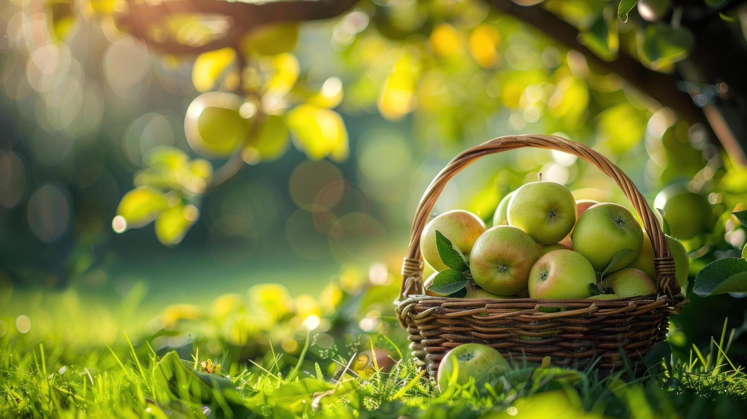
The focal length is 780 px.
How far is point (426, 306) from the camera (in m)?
0.767
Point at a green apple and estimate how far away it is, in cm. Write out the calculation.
Position in the image: (502, 260)
Edges: (484, 289), (520, 229)
Span in the image = √((520 - 484)² + (289 - 229)²) = 70 px
True span ≈ 7.0 cm
Distance = focal length · true span / span in the image = 780 · 7.0 / 70 = 78.0 cm
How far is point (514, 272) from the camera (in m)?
0.786
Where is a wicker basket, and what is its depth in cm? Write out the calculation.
Position in the image: (529, 317)
Edges: (403, 283), (684, 303)
Span in the image = √((684 - 403)² + (303 - 283)²) = 282 px
True span ≈ 27.0 cm
Distance = focal length · true span / span in the image = 780 · 27.0 / 282 = 74.7 cm
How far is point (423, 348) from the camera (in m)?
0.804
